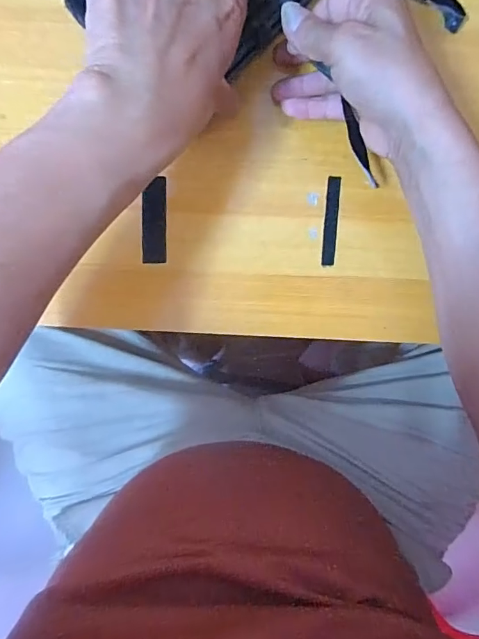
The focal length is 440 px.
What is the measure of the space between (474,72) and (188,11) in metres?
0.240

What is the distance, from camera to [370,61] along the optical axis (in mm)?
248

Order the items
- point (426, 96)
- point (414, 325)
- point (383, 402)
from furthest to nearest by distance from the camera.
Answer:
point (383, 402), point (414, 325), point (426, 96)

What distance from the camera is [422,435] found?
0.431 meters

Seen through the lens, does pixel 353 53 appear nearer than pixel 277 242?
Yes

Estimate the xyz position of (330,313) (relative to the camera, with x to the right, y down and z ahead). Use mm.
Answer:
(75, -5, 361)

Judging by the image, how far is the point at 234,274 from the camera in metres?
0.364

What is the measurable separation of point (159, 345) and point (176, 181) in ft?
0.664

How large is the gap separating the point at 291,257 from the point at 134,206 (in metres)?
0.133

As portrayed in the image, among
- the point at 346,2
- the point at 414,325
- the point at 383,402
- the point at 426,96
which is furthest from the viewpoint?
the point at 383,402

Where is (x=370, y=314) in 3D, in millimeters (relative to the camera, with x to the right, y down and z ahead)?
(108, -4, 357)

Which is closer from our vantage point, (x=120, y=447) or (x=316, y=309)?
(x=316, y=309)

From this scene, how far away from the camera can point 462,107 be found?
34.5 cm

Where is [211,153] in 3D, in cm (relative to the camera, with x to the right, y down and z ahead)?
(-2.2, -13.1, 35.0)

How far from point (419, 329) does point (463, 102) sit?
18.6 centimetres

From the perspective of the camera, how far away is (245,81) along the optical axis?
339mm

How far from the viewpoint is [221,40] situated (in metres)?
0.249

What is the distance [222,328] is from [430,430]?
0.774ft

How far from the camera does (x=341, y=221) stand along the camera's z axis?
354mm

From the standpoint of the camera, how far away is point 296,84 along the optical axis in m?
0.336

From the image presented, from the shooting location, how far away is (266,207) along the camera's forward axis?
355 millimetres

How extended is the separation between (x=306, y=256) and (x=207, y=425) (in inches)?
8.27

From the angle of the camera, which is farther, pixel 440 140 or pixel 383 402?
pixel 383 402
